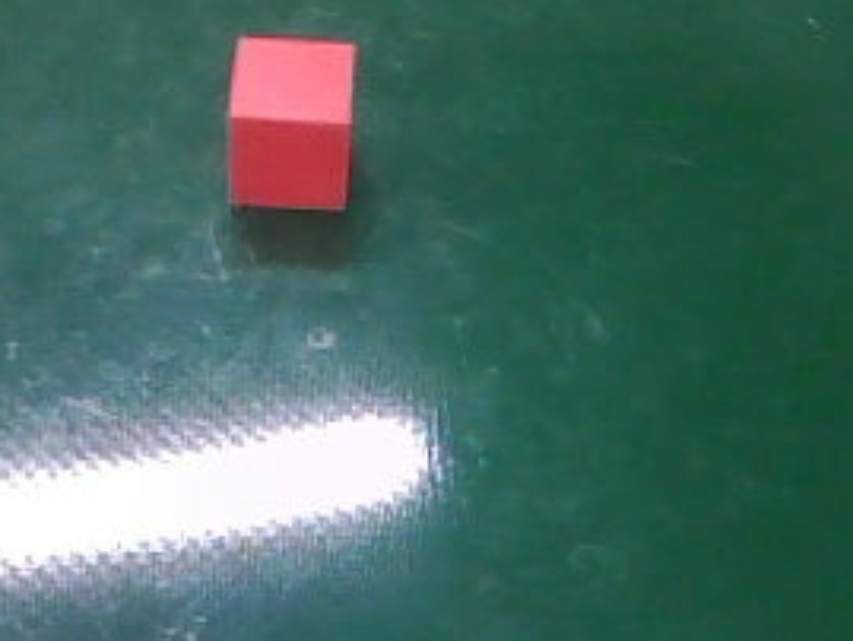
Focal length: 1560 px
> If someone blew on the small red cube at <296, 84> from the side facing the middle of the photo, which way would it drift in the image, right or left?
Left
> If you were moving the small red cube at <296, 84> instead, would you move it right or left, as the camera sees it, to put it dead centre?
Right
